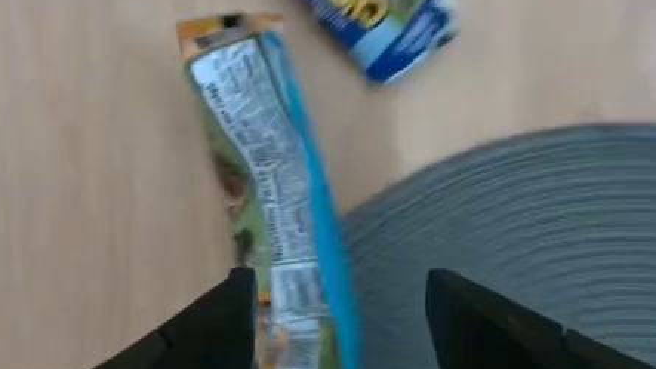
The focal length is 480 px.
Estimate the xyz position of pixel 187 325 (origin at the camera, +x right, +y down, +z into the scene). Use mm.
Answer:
(-22, 22, 73)

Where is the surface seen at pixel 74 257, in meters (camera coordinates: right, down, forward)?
(-0.091, 0.026, 0.165)

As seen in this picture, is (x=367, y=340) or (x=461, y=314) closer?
(x=461, y=314)

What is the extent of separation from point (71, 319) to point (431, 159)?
0.479ft

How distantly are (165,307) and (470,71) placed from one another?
145mm

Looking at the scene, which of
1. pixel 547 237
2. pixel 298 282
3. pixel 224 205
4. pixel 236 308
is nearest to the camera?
pixel 236 308

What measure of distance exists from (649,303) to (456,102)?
11.6 cm

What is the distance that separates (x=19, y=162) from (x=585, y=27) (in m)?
0.22

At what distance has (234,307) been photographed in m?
0.08

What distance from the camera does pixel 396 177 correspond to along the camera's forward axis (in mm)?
184

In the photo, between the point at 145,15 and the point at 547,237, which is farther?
the point at 547,237

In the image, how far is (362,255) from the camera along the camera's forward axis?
18.2 cm

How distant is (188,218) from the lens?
172mm

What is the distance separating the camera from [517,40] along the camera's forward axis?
192 millimetres

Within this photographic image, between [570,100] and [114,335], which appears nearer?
[114,335]

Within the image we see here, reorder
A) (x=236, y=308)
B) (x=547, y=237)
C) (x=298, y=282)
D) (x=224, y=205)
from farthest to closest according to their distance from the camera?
(x=547, y=237)
(x=224, y=205)
(x=298, y=282)
(x=236, y=308)

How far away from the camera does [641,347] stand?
0.20 m

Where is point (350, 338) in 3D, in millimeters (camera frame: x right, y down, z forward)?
(7, 51, 155)

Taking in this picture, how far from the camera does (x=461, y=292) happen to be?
9.2 centimetres

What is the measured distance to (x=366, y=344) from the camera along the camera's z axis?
182mm

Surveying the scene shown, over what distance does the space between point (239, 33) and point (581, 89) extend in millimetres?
137

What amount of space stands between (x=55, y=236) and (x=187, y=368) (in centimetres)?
13.1

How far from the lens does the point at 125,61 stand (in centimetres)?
16.7
